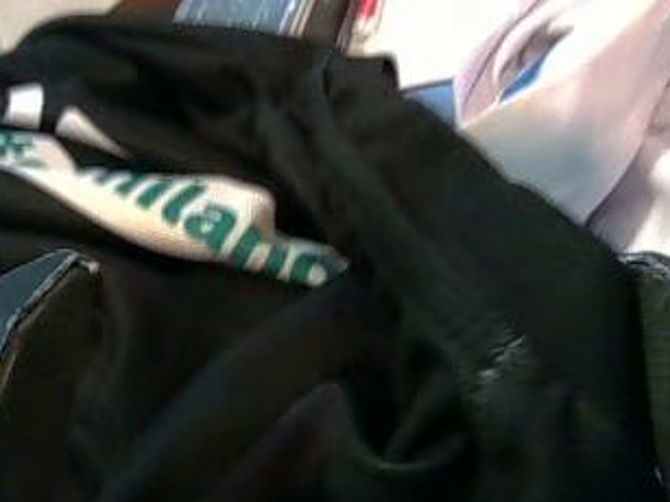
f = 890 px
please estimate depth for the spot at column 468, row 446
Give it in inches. 4.3 in.
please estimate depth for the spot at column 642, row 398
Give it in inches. 4.1 in.
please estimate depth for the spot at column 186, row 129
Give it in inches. 9.7 in.
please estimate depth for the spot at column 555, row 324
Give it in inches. 4.3 in.
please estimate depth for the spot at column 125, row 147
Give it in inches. 9.0 in.
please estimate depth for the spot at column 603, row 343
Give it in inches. 4.2 in.
